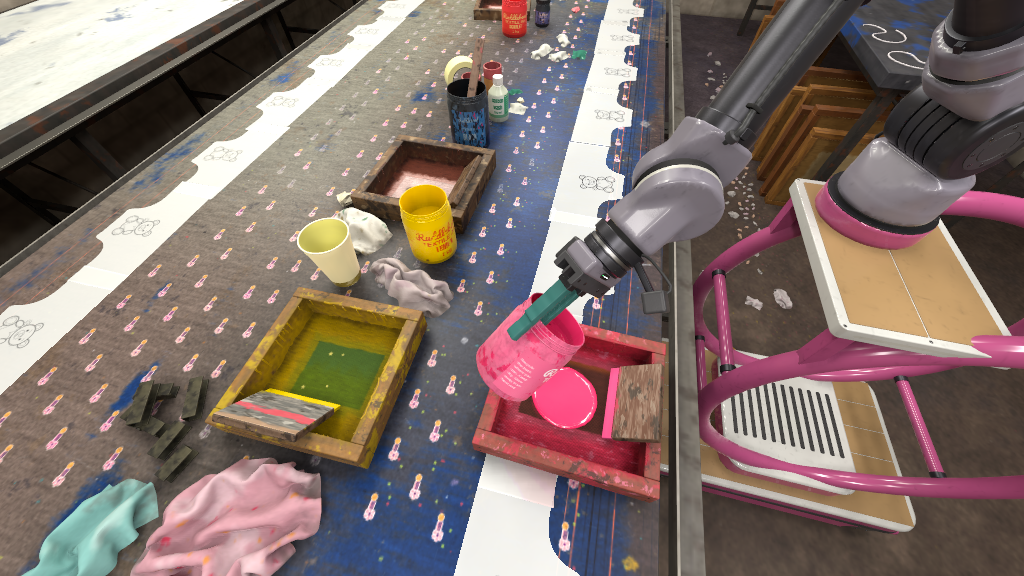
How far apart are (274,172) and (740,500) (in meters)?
1.788

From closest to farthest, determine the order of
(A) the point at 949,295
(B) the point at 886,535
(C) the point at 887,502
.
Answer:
(A) the point at 949,295, (C) the point at 887,502, (B) the point at 886,535

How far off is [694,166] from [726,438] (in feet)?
3.436

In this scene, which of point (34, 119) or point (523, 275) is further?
point (34, 119)

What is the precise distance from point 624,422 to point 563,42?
1.526 m

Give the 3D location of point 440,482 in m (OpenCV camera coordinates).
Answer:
(-0.112, 0.305, 0.588)

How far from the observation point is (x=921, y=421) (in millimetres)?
1080

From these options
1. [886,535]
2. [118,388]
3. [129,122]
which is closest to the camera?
[118,388]

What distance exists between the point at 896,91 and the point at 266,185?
2375 mm

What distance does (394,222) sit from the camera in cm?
92.9

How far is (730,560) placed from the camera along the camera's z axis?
3.993 ft

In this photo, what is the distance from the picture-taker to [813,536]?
1.255 meters

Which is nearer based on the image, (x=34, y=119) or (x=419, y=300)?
(x=419, y=300)

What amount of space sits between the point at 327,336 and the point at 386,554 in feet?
1.296

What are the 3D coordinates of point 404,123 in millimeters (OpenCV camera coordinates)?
(-341, -523, 1192)

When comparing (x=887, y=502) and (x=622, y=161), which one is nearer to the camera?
(x=622, y=161)

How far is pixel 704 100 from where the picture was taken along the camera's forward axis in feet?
9.611

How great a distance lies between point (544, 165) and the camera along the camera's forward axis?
1064 mm

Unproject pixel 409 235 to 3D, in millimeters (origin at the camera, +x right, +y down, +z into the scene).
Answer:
(-216, -110, 790)

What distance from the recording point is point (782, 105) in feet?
7.194

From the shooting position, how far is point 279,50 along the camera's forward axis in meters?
2.113

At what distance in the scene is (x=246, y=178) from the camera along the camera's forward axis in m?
1.031

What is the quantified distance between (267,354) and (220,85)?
10.705ft
